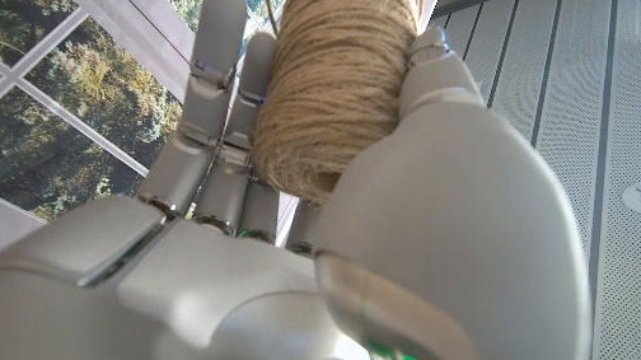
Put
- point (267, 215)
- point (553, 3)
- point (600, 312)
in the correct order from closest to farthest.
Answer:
point (267, 215), point (600, 312), point (553, 3)

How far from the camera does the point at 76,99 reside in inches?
13.57

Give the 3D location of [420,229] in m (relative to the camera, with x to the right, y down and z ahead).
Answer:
(0.016, 0.007, 0.049)

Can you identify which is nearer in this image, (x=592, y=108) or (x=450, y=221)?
(x=450, y=221)

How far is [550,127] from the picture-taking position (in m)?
1.317

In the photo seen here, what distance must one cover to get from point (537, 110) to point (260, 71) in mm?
1651

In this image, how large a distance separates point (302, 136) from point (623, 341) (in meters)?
1.250

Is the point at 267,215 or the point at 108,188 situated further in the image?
the point at 108,188

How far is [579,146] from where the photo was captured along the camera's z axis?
1218 mm

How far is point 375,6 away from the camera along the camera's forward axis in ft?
0.309

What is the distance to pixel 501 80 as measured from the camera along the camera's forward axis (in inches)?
62.33

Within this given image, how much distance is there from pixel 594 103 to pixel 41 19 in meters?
1.759

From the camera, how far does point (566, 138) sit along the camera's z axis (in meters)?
1.261

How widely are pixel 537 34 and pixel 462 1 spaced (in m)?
0.640

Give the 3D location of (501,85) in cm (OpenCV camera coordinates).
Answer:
(93.6, -45.8, 156.6)

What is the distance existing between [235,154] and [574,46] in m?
1.913

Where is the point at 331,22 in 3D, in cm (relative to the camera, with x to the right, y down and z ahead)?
(0.3, -4.9, 9.3)

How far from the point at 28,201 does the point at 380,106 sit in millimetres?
449

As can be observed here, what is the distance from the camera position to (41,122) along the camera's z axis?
0.320m

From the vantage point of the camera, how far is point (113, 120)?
0.377 meters

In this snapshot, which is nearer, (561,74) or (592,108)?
(592,108)

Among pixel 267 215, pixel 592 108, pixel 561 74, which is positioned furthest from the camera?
pixel 561 74

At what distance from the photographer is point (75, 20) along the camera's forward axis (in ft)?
1.100
